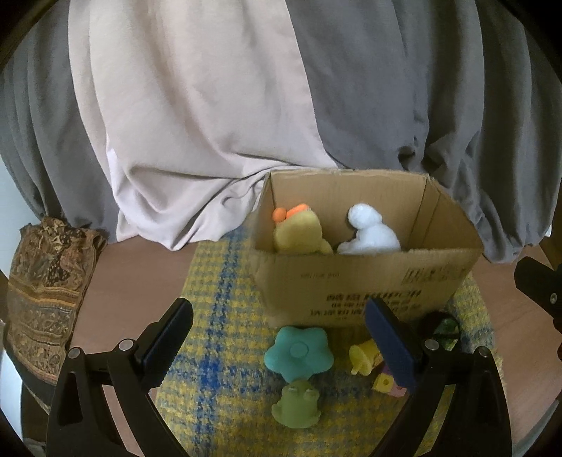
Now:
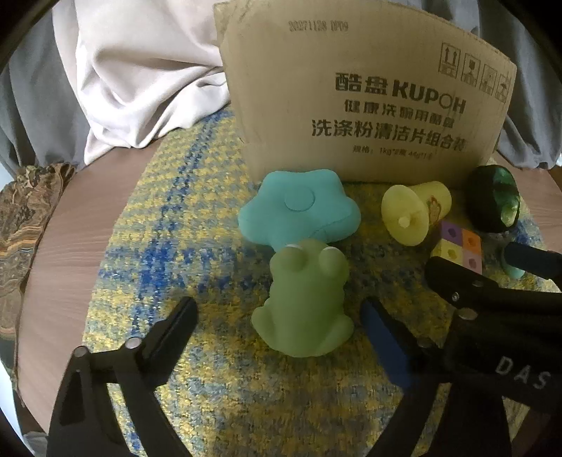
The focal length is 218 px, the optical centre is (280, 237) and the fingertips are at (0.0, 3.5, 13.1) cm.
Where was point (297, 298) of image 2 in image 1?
[293, 408]
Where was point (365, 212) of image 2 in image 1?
[340, 350]
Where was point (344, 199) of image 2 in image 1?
[325, 353]
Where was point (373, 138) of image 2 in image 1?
[349, 314]
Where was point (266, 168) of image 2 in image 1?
[280, 325]
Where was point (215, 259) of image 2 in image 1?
[249, 375]
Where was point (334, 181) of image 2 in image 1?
[321, 340]
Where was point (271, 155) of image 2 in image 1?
[283, 320]
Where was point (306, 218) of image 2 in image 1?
[302, 362]
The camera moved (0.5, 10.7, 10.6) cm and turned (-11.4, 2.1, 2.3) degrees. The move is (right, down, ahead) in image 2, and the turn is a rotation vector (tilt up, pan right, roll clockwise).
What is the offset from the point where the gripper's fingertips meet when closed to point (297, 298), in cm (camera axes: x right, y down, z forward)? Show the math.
Same point in image 1: (293, 408)
Lens distortion: too large to triangulate
Estimated depth ≈ 9.4 cm
Right of the camera = (x − centre x) × depth / focal length = (297 − 280) × 9.4 / 218 = 0.7 cm
Down from the camera = (y − centre y) × depth / focal length = (298 − 237) × 9.4 / 218 = 2.6 cm
Offset = (right, down, depth) − fingertips = (0.7, 2.6, 9.4) − (0.0, 3.5, 13.1) = (0.7, -0.9, -3.7) cm
Would the fingertips close on that exact spot? maybe
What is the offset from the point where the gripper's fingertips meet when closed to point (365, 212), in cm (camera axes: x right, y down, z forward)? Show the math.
Same point in image 1: (340, 350)
Lens distortion: too large to triangulate
Estimated depth ≈ 15.7 cm
Right of the camera ≈ 6.6 cm
Down from the camera ≈ -2.0 cm
Offset = (right, down, depth) − fingertips = (6.6, -2.0, 15.7) − (0.0, 3.5, 13.1) = (6.6, -5.5, 2.6) cm
Would the fingertips close on that exact spot? no
